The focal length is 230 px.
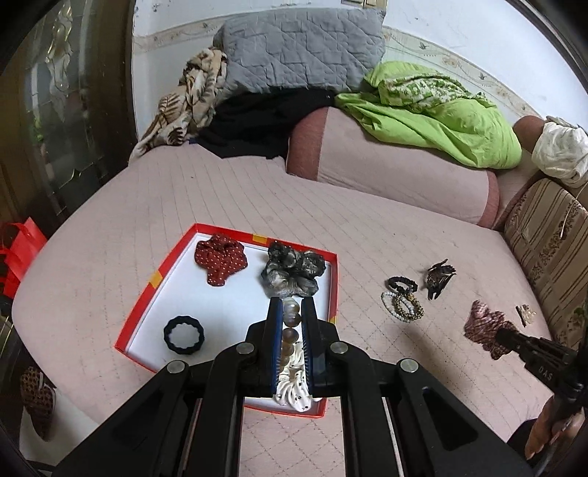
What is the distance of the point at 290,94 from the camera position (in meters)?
0.619

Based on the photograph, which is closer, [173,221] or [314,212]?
[173,221]

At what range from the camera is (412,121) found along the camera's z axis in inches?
20.74

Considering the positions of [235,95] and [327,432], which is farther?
[235,95]

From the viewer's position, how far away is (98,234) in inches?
14.52

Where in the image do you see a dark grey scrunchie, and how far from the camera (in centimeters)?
(292,273), 32.0 centimeters

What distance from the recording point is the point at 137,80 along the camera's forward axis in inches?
26.95

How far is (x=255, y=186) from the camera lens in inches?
22.08

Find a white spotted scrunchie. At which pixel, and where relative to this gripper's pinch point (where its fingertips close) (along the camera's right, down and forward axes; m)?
[294,389], offset (0.002, 0.117, 0.073)

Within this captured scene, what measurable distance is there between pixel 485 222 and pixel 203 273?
0.911m

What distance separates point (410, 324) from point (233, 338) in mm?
277

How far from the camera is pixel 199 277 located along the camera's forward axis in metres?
0.328

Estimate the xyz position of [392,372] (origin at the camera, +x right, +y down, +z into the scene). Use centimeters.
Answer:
(3.6, 4.6, 6.6)

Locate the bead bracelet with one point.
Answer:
[290,323]

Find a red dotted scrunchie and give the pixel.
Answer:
(221, 259)

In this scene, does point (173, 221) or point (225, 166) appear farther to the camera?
point (225, 166)

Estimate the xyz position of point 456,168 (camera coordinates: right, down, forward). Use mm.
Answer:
(537, -252, 569)

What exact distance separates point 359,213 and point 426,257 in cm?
19.6

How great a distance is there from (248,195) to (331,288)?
0.311 meters

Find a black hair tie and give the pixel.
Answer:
[183, 335]

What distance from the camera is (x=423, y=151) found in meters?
0.575

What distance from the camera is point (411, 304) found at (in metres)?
0.354
